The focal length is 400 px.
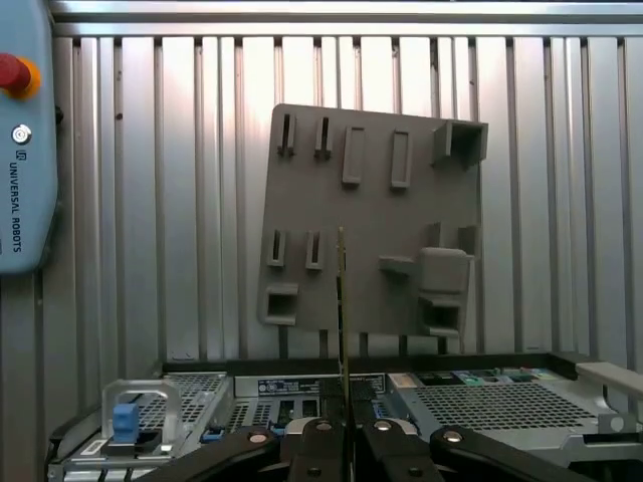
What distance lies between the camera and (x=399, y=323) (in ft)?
1.290

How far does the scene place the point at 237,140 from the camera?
0.397 m

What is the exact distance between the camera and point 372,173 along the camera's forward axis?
15.40 inches

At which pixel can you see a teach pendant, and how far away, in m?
(24, 151), 0.348 m

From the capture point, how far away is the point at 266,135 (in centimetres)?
39.6

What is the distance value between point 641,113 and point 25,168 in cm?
60.4

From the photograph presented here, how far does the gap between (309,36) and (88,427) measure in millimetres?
387

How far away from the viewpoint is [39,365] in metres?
0.384

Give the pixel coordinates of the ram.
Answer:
(342, 300)

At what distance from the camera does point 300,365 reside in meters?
0.381

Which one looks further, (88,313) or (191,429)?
(88,313)

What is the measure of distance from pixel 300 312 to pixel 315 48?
269mm

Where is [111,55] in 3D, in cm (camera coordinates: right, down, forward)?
(-20.8, -19.0, 39.2)

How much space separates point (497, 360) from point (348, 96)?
0.299 m

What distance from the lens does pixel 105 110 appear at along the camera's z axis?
1.281 ft

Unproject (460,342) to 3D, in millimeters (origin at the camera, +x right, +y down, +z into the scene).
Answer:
(142, 97, 399)

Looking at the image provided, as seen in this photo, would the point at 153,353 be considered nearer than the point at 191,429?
No

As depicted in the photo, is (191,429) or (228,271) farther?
(228,271)

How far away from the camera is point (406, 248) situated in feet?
1.286

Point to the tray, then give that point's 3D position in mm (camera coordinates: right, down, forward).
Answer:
(372, 200), at (51, -46, 391)
